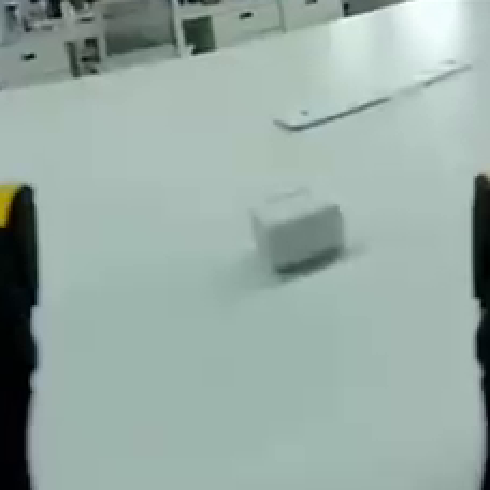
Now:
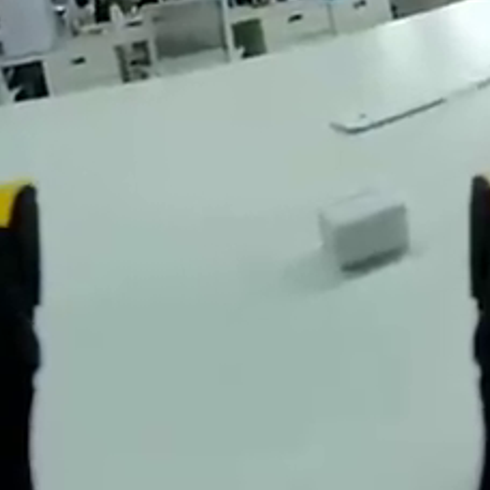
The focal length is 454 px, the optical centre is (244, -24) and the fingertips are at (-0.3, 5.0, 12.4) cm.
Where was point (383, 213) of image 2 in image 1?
[317, 213]
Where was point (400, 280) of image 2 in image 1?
[338, 283]
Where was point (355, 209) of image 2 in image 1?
[289, 209]
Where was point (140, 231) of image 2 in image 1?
[79, 227]
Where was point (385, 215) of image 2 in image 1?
[319, 216]
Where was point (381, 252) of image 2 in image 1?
[317, 254]
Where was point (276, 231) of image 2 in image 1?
[214, 230]
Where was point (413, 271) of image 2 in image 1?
[352, 274]
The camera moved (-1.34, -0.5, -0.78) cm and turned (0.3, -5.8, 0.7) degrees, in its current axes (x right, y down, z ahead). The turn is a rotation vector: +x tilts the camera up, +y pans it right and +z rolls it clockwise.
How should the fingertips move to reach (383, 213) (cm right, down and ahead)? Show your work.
In image 1: (317, 213)
Lens distortion: too large to triangulate
Depth ~ 22.9 cm
Right of the camera ~ 8.1 cm
Down from the camera ~ 13.8 cm
Offset = (right, down, depth) - fingertips = (8.1, 13.8, 22.9) - (-0.3, 5.0, 12.4) = (8.4, 8.8, 10.5) cm
If I closed now, would that point be between the fingertips? no
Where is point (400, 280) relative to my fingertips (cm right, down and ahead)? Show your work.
In image 1: (338, 283)
Lens distortion: too large to triangulate
Depth ~ 20.2 cm
Right of the camera ~ 8.8 cm
Down from the camera ~ 17.1 cm
Offset = (right, down, depth) - fingertips = (8.8, 17.1, 20.2) - (-0.3, 5.0, 12.4) = (9.1, 12.1, 7.8) cm
If I closed now, would that point be between the fingertips? no
